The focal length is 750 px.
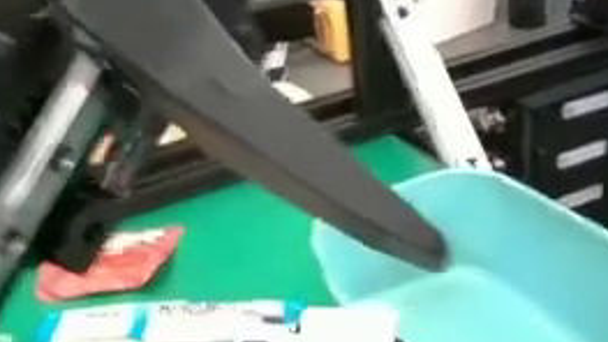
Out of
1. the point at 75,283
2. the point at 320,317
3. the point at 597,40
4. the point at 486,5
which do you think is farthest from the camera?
the point at 486,5

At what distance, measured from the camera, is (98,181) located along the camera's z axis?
0.551 feet

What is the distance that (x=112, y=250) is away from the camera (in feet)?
1.559

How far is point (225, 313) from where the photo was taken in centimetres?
39.4

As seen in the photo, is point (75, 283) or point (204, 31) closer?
point (204, 31)

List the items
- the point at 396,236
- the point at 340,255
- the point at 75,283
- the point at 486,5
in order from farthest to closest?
1. the point at 486,5
2. the point at 75,283
3. the point at 340,255
4. the point at 396,236

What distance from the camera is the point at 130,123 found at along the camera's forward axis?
16.9cm

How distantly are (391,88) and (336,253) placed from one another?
23.6cm

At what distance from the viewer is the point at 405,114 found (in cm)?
58.6

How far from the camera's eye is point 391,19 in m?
0.542

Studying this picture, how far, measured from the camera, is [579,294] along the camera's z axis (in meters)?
0.345

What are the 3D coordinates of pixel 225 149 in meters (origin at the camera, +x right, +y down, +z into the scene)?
(-0.015, -0.004, 0.139)

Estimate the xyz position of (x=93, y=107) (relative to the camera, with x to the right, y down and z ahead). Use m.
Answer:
(-0.044, -0.013, 0.154)

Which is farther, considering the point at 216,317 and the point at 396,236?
the point at 216,317

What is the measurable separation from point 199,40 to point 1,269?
0.202 ft

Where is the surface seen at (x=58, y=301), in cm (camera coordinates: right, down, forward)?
(-14.9, 7.9, 43.8)

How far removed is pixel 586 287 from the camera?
1.117ft

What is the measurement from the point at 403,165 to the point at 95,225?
392 millimetres

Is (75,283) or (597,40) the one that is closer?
(75,283)

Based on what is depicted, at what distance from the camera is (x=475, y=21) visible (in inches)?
134.50

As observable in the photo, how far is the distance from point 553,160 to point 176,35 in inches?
21.98

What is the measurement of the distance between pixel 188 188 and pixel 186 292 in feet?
0.401

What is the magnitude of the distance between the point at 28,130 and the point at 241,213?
36.3 cm
